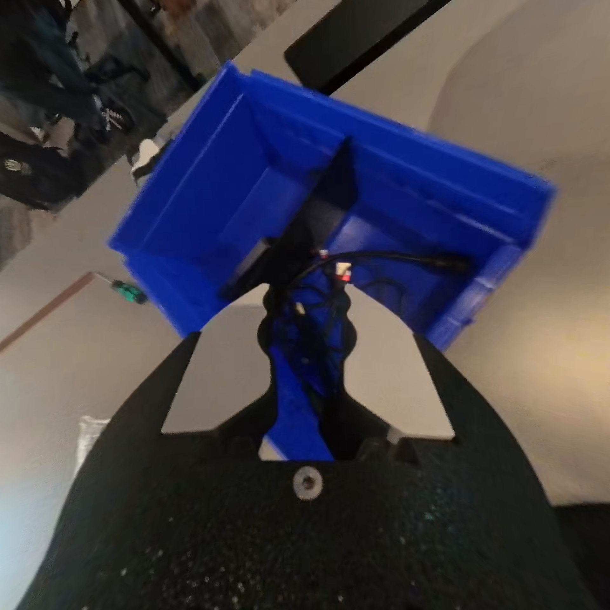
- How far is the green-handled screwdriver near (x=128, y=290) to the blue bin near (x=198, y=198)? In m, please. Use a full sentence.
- The Euclidean distance from the green-handled screwdriver near (x=128, y=290) to the blue bin near (x=198, y=198) measures 0.174 meters.
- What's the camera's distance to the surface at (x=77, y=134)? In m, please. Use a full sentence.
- The surface at (x=77, y=134) lies at roughly 1.783 meters from the camera.
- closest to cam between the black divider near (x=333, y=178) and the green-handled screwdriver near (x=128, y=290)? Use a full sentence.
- Checking the black divider near (x=333, y=178) against the green-handled screwdriver near (x=128, y=290), the one with less depth is the black divider.
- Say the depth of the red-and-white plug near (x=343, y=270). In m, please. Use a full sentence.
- From the viewpoint of this photo, the red-and-white plug near (x=343, y=270) is 0.260 meters away.
